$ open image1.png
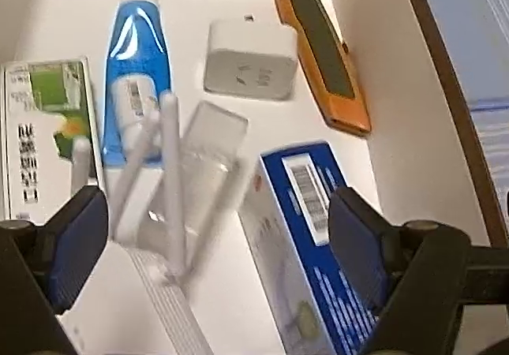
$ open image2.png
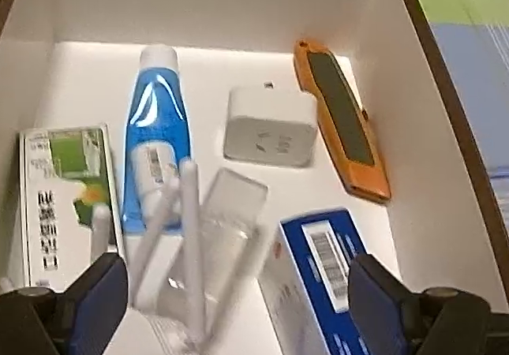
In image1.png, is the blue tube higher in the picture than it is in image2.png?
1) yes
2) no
1)

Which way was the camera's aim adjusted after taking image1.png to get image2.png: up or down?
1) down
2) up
2)

